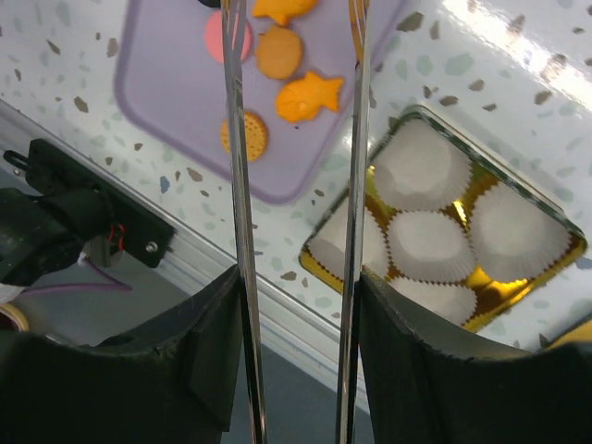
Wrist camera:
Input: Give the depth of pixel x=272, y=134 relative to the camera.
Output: Around 13.7 in
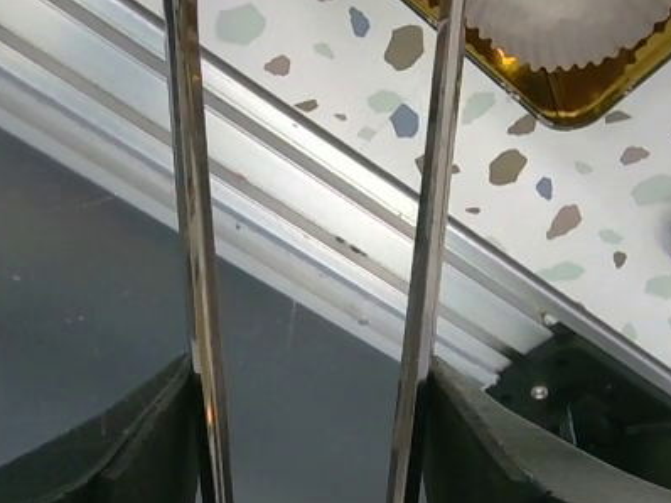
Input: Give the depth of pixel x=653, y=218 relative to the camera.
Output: Around 11.9 in
